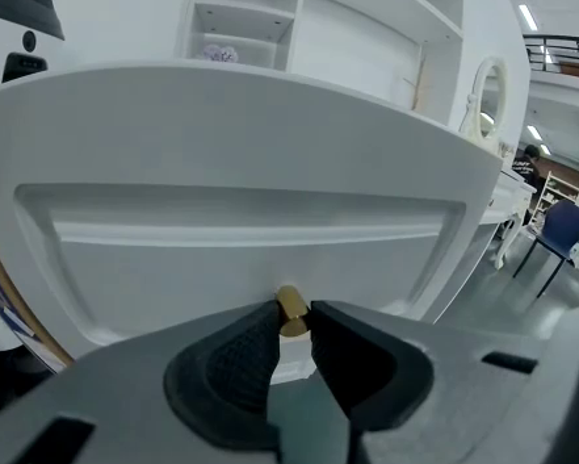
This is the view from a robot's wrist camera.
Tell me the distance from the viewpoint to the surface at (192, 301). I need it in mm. ~112 mm
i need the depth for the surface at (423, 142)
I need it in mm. ~95 mm
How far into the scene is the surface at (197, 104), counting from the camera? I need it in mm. ~63 mm
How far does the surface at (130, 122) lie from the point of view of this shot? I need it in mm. ~59 mm
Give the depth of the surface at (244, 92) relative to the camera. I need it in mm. ~65 mm
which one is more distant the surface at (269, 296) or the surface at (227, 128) the surface at (269, 296)
